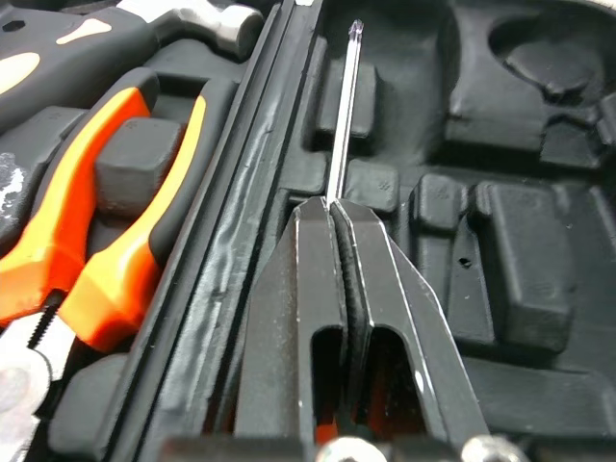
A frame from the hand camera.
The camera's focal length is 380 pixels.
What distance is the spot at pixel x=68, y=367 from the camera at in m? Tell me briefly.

About 0.087 meters.

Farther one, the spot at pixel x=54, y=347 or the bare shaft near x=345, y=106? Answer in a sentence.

The bare shaft near x=345, y=106 lies farther out.

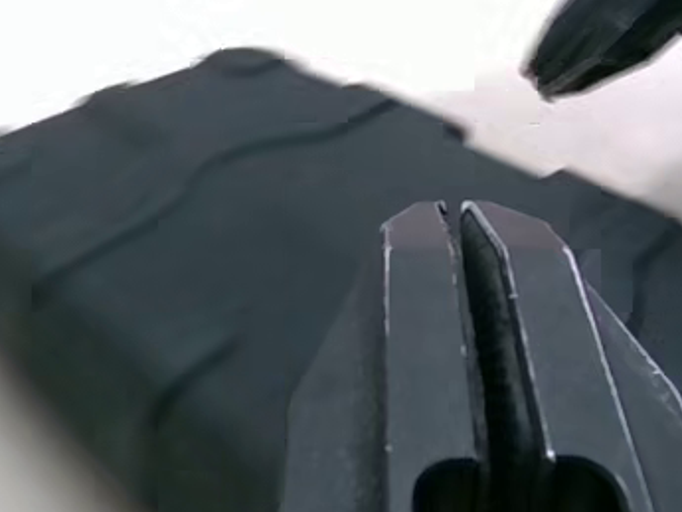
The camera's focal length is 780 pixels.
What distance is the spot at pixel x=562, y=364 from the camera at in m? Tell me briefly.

About 0.062 meters.

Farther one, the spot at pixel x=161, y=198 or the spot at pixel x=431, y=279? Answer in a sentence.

The spot at pixel x=161, y=198 lies farther out.

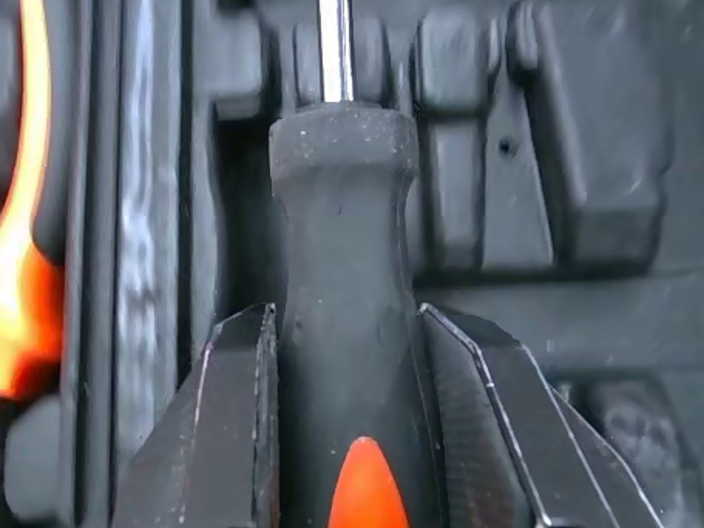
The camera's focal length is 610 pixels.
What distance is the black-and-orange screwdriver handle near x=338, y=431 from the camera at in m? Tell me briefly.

About 0.077 meters.

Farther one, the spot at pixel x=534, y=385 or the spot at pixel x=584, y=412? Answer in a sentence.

The spot at pixel x=584, y=412 lies farther out.

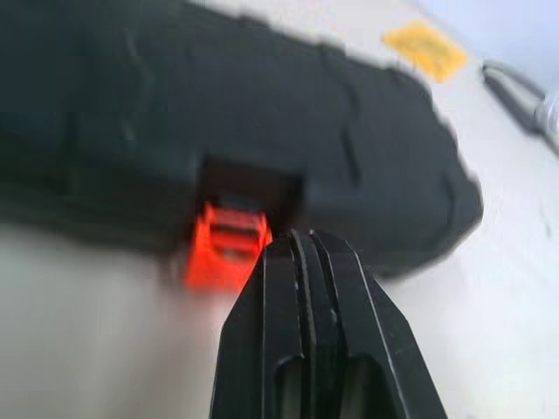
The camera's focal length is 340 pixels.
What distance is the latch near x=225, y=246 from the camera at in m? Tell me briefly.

About 0.130 meters.

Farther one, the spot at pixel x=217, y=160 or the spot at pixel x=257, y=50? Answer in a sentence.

The spot at pixel x=257, y=50 lies farther out.

